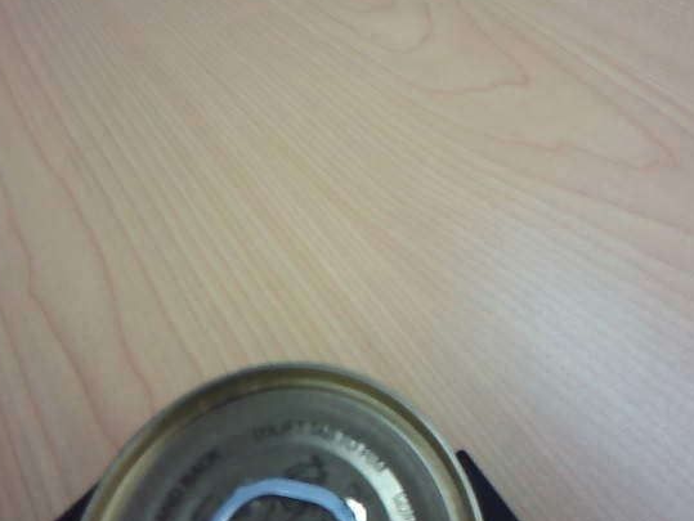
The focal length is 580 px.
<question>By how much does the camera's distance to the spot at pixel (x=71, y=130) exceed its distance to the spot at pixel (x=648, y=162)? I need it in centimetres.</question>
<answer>5.8 cm</answer>
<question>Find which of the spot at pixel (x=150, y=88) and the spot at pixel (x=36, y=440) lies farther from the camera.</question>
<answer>the spot at pixel (x=150, y=88)</answer>
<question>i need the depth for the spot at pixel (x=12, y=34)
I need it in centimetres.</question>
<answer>35.1 cm</answer>
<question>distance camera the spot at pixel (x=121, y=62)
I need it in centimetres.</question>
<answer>31.7 cm</answer>
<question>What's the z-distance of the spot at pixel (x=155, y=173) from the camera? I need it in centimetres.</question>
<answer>25.7 cm</answer>
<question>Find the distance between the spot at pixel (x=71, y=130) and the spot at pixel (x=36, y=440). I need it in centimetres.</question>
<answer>15.8 cm</answer>
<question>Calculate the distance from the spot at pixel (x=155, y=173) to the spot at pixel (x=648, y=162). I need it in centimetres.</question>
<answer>20.3 cm</answer>
